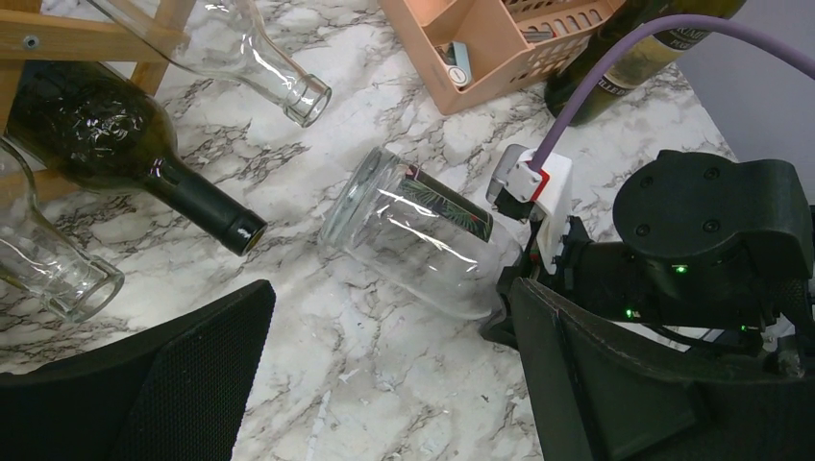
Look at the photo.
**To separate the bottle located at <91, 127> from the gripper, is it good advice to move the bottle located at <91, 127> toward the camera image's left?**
yes

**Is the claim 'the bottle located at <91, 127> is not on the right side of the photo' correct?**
yes

